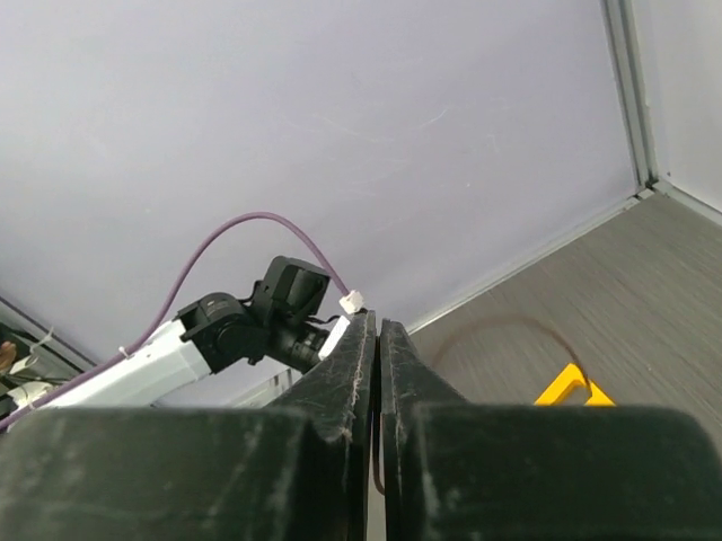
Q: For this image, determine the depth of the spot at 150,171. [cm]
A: 71.6 centimetres
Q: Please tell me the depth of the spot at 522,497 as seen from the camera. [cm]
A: 3.0 centimetres
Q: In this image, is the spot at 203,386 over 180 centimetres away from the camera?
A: no
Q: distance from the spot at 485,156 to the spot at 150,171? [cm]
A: 51.7 centimetres
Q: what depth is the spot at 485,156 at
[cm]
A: 79.8 centimetres
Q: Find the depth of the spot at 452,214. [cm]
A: 84.8 centimetres
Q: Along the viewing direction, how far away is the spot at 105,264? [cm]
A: 78.2 centimetres
